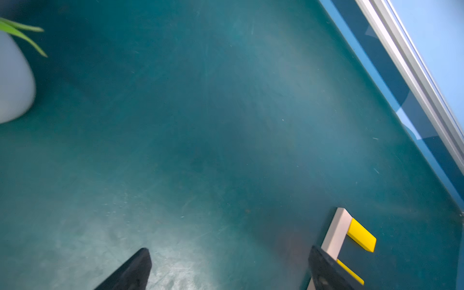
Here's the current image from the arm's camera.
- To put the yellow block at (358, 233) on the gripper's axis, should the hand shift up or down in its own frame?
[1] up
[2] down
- [2] down
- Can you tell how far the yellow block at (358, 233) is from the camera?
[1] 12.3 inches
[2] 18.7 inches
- [1] 12.3 inches
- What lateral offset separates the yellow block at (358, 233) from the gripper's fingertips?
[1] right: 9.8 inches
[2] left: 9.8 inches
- [1] right: 9.8 inches
